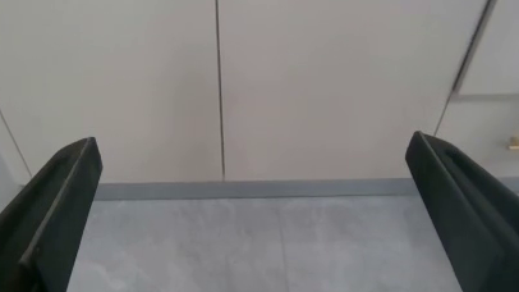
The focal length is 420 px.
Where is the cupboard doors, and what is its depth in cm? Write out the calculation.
Position in the image: (330, 48)
Edge pixels: (220, 56), (462, 56)
Apparent size = 462 - 220 = 242 px
Real size ≈ 40.8 cm
Distance = focal length × real size / apparent size = 420 × 40.8 / 242 = 70.8 cm
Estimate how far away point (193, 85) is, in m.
0.736
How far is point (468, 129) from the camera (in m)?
0.820
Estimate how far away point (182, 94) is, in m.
0.751
